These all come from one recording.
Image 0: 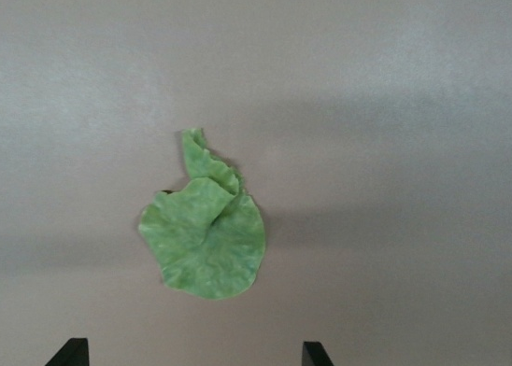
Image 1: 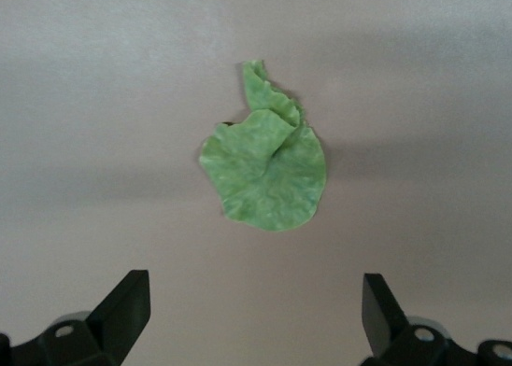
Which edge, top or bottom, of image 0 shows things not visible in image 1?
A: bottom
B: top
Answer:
B
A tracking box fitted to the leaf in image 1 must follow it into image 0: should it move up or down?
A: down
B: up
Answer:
A
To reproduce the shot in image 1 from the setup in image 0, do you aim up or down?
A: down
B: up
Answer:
A
